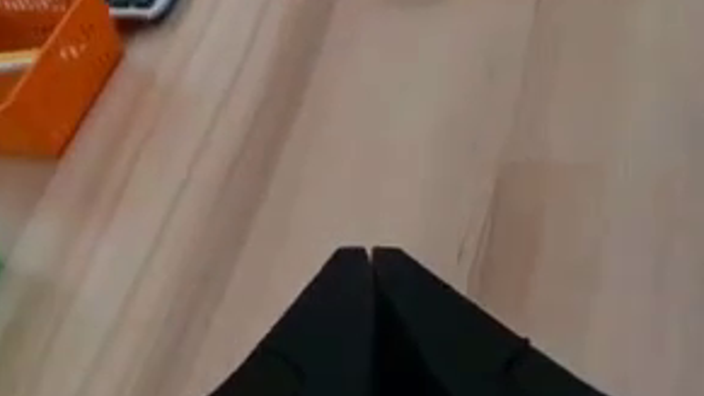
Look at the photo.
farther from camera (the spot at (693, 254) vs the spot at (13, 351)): spot at (13, 351)
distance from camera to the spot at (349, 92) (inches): 15.8
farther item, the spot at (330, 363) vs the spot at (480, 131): spot at (480, 131)
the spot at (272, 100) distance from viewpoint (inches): 16.5
